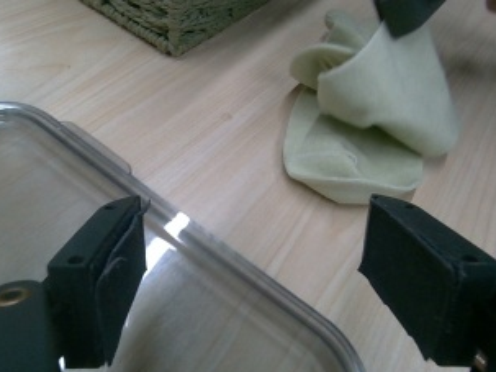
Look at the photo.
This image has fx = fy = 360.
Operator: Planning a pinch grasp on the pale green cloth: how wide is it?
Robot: 0.087 m
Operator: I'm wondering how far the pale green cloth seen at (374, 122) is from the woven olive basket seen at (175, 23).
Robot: 0.116 m
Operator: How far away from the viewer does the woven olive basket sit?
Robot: 0.191 m
